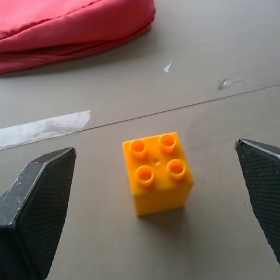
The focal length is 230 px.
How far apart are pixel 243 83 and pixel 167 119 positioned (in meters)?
0.086

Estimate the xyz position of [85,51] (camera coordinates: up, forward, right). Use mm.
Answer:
(90, 233, -56)

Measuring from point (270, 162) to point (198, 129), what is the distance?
0.357 ft

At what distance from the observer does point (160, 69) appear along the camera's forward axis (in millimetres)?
229

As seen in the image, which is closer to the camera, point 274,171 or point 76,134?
point 274,171

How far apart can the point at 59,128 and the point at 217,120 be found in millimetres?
131

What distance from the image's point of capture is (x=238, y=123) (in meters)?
0.188

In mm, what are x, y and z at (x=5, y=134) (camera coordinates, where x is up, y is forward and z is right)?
(5, 186, -110)

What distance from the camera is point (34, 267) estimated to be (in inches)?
2.46

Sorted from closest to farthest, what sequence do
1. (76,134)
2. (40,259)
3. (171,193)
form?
(40,259) < (171,193) < (76,134)

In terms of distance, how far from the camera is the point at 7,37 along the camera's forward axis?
0.216m

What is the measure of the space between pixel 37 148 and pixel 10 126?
0.037 metres

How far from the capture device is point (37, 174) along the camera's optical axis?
6.9 centimetres

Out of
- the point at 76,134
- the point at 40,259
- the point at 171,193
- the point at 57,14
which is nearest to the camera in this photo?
the point at 40,259

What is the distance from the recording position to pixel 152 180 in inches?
4.48

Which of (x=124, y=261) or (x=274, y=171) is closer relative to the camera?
(x=274, y=171)

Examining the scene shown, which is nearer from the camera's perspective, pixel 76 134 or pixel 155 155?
pixel 155 155

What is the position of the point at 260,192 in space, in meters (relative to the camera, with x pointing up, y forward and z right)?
(-0.019, 0.083, 0.044)

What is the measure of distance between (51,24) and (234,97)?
18.5 cm

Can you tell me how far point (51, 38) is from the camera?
219 millimetres

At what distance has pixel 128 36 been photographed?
246 millimetres

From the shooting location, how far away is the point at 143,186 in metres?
0.115

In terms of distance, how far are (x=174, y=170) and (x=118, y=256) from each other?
6.0 centimetres
